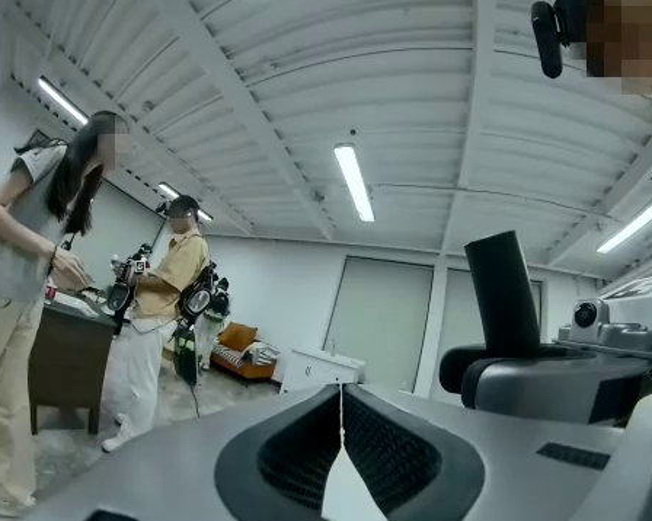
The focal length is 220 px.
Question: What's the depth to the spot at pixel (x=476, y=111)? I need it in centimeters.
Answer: 121.9 centimeters

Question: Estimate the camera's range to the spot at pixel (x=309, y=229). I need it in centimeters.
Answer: 421.4 centimeters

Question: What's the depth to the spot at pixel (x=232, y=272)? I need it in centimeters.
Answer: 472.6 centimeters

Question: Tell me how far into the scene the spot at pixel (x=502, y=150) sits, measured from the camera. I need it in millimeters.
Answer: 1557 millimeters

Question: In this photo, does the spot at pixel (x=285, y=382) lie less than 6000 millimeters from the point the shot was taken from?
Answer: Yes

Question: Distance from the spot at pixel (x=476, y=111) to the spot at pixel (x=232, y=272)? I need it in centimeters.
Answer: 490.1 centimeters

